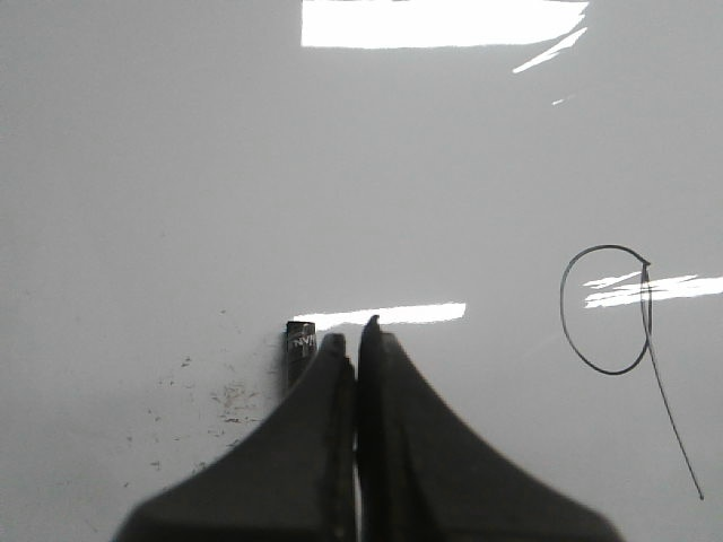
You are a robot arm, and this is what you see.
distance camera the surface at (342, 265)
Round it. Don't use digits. Forty-one centimetres.
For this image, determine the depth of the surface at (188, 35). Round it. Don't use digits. Forty-two centimetres.
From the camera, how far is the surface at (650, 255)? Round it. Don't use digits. Forty-six centimetres.
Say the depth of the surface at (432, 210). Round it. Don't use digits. Forty-three centimetres.
